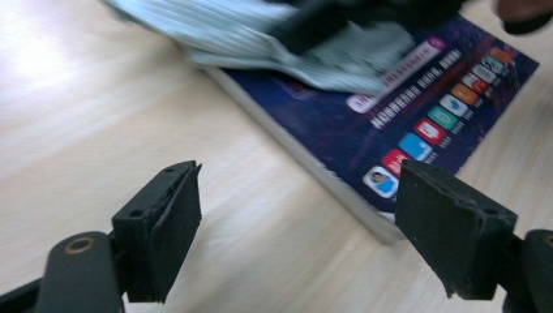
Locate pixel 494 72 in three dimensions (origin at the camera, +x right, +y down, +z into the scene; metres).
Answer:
(0.140, -0.054, 0.179)

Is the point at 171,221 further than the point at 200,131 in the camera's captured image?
No

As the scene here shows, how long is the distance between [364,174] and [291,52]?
0.234 feet

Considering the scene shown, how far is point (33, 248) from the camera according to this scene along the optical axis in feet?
0.34

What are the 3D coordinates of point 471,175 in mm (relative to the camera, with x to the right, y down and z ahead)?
(102, 10, 148)

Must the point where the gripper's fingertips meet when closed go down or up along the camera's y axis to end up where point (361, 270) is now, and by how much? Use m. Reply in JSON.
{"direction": "down", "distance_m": 0.040}

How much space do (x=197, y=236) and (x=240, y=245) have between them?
18mm

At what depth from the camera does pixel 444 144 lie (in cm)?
14.3

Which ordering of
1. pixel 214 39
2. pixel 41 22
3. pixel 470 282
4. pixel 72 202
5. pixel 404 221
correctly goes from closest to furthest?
pixel 470 282, pixel 404 221, pixel 72 202, pixel 214 39, pixel 41 22

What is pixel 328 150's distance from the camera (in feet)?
0.43

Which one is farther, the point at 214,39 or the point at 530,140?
the point at 530,140

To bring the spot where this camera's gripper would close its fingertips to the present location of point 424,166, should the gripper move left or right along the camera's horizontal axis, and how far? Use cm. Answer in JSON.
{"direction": "right", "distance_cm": 3.5}

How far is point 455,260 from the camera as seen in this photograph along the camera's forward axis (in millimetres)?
68

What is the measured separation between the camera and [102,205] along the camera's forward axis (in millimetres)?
115

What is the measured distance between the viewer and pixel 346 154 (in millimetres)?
132

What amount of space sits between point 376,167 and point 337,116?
0.03m

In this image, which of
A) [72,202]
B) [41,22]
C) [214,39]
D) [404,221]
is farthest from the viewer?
[41,22]

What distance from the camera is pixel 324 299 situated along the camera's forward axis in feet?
0.36

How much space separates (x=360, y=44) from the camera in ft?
0.52

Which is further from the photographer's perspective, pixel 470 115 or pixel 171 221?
pixel 470 115

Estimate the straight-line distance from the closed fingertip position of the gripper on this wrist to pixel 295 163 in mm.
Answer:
25

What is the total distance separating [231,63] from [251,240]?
87 millimetres

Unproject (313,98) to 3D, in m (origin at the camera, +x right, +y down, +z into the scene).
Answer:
(0.019, -0.030, 0.146)

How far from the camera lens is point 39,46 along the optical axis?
0.15m

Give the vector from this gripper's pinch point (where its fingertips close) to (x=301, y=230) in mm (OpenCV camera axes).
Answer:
(1, 24, 8)

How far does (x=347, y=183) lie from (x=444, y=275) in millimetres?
56

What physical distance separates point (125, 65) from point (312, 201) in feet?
0.41
